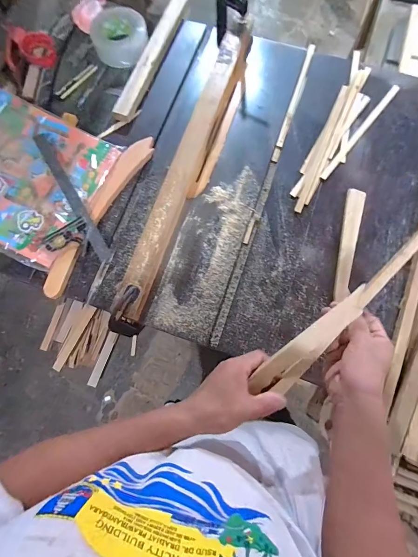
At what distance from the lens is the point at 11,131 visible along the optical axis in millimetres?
652

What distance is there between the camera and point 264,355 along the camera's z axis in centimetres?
42.4

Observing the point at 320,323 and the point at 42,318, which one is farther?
the point at 42,318

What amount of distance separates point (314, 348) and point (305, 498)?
0.241 m

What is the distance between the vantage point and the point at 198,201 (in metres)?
0.665

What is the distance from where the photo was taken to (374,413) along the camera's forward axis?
1.246ft

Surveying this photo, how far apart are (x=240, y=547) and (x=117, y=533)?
0.335 feet

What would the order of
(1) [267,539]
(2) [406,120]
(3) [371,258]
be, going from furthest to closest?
1. (2) [406,120]
2. (3) [371,258]
3. (1) [267,539]

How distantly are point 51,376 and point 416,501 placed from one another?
5.179ft

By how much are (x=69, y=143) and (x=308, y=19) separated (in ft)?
6.537

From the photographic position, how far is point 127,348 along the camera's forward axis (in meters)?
1.446

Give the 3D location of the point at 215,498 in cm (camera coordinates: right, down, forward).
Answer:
(0.7, 23.0, 32.2)

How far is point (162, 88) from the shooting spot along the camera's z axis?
728 mm

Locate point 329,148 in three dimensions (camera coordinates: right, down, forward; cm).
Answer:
(26.8, -28.9, 68.6)

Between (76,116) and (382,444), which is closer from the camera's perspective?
(382,444)

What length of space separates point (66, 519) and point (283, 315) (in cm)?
46.0

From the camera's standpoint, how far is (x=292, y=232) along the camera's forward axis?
645 mm

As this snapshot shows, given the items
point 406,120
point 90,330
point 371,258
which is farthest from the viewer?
point 90,330

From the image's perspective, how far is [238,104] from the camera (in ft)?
2.381

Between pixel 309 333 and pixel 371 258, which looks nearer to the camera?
pixel 309 333

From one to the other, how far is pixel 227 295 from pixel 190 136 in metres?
0.347

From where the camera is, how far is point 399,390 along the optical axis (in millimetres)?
550

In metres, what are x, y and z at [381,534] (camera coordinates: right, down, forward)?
(0.190, 0.282, 0.339)
